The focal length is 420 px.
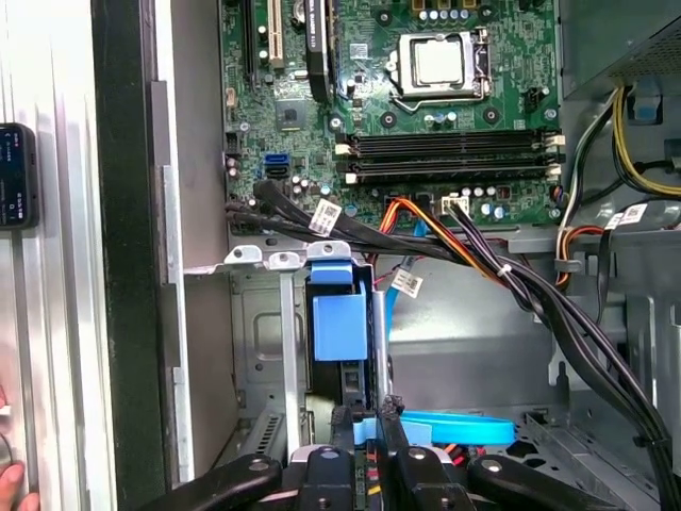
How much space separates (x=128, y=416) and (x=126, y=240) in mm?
64

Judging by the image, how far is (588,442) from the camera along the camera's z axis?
280mm

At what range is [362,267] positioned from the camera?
0.577 ft

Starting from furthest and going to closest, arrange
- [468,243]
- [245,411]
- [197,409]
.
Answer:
[245,411] → [468,243] → [197,409]

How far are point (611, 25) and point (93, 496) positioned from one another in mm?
497

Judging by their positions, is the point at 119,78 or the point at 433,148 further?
the point at 433,148

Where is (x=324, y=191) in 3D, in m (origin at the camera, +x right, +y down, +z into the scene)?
(-0.012, -0.049, 0.301)

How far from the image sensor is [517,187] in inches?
12.05

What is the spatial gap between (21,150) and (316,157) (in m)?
0.221

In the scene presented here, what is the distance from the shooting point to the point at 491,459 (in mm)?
108

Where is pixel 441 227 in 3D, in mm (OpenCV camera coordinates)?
(61, -20, 257)

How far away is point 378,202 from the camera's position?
0.997 feet

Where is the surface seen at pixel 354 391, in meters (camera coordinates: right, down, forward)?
(0.006, 0.054, 0.173)

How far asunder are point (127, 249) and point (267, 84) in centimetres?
19.9

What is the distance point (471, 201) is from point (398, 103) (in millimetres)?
88

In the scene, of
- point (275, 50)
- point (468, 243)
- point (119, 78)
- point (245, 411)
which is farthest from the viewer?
point (245, 411)

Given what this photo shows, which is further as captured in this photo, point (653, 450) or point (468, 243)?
point (468, 243)

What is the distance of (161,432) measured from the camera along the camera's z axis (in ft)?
0.500

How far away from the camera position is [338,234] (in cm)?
24.3

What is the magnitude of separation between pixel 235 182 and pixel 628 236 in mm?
251

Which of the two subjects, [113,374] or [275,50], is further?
[275,50]

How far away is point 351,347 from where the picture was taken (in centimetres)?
16.8

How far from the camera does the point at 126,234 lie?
0.150m
